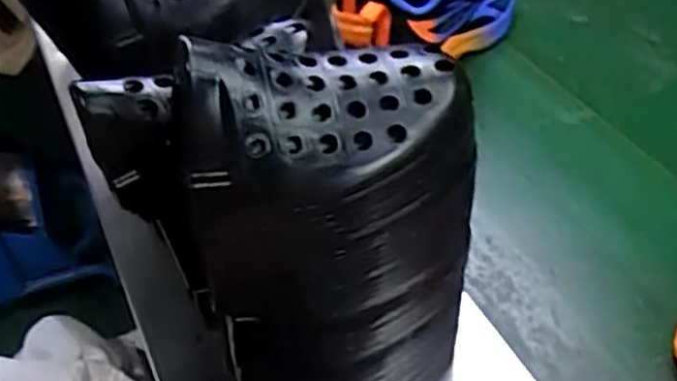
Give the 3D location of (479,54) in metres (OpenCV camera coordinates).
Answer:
(0.157, -0.150, 0.825)

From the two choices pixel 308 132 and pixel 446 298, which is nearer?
pixel 308 132

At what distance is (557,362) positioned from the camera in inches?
21.26

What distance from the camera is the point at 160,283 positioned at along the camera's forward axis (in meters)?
0.910

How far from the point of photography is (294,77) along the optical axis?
14.52 inches

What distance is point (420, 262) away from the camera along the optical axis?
16.43 inches

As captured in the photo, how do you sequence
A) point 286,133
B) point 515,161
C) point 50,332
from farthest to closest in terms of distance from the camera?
point 50,332
point 515,161
point 286,133

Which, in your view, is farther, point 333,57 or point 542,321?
point 542,321

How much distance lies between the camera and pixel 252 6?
0.526 meters

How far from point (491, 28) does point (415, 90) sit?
1.615ft

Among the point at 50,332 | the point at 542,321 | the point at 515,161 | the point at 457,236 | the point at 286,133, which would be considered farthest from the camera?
the point at 50,332

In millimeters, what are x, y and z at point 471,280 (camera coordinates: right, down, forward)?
(108, 73, 598)

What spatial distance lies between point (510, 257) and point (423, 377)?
0.560 ft

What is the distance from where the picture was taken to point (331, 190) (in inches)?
14.17

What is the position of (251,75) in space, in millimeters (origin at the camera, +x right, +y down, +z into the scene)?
(-41, -54, 350)

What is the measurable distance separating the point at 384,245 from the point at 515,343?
0.680 ft

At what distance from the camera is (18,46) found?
1175 millimetres

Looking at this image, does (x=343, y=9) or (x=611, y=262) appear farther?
(x=343, y=9)

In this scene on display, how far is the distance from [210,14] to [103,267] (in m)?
1.051

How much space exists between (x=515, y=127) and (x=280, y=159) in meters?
0.426

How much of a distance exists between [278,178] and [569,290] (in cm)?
33.4

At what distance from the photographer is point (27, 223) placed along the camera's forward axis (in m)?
1.589

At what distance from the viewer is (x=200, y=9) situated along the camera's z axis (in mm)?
514
